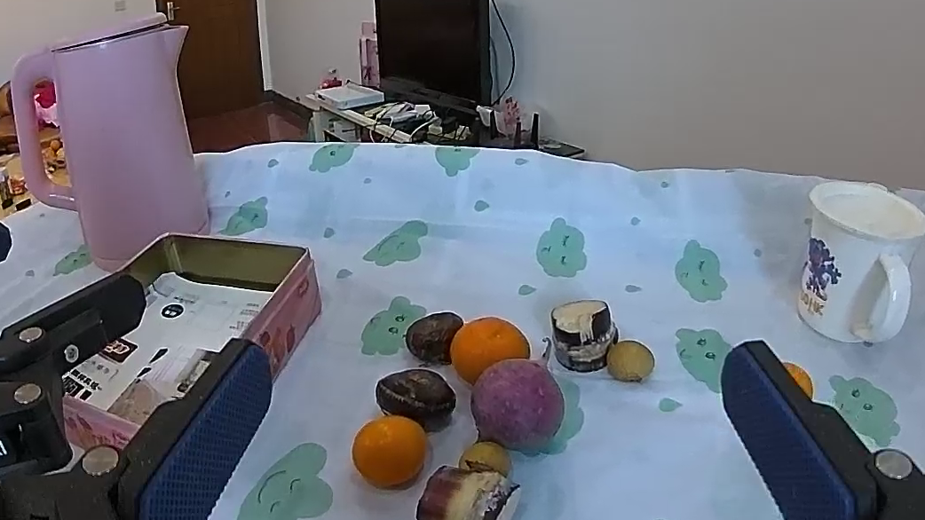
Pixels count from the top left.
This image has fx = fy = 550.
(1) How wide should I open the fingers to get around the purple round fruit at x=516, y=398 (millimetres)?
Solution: Approx. 47 millimetres.
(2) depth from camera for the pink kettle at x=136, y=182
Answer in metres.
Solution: Approx. 0.423 metres.
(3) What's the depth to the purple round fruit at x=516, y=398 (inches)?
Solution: Approx. 10.0 inches.
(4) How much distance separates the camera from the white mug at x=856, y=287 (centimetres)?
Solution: Approx. 31.8 centimetres.
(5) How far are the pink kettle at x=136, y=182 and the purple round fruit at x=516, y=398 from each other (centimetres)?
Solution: Approx. 39.5 centimetres.
